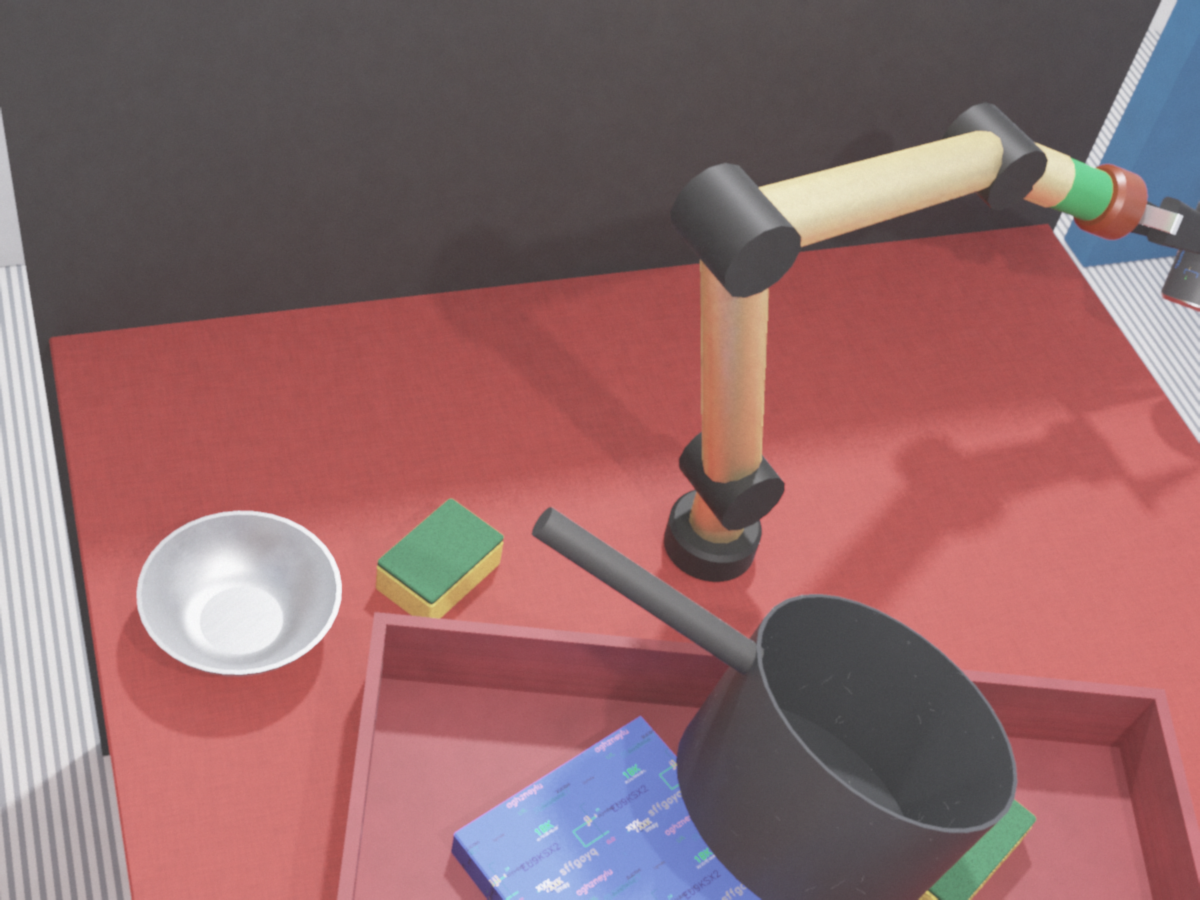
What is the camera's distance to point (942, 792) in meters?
1.164

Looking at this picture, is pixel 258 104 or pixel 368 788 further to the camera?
pixel 258 104

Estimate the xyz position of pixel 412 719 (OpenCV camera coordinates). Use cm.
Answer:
(-13.9, 20.0, 122.7)

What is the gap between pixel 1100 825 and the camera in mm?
1254

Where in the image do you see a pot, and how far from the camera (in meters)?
(847, 717), 1.215 meters

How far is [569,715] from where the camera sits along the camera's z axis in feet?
4.098

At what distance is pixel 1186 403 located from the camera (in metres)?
2.621

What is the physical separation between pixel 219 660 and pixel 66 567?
38.02 inches

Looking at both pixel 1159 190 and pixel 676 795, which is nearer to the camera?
pixel 676 795

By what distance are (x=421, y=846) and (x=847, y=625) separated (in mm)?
339

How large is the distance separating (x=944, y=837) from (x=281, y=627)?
52.6 centimetres

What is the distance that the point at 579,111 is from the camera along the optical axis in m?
1.413

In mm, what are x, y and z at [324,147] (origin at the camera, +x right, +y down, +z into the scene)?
(-227, -249, 1358)

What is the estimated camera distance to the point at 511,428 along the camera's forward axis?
1.433m

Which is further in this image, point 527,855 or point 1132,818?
point 1132,818

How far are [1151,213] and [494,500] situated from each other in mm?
603

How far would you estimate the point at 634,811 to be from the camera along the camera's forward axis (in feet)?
3.849

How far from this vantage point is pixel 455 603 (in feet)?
4.268
